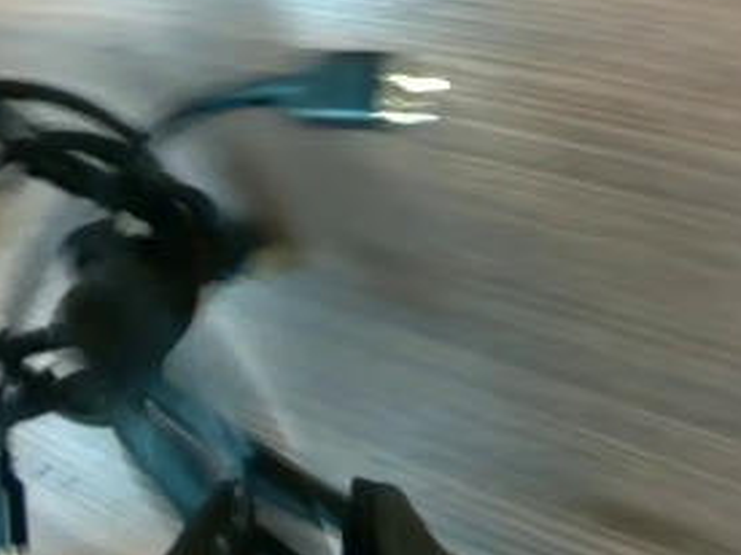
the small plug at (354, 92) physical width ... 1.0 inches.
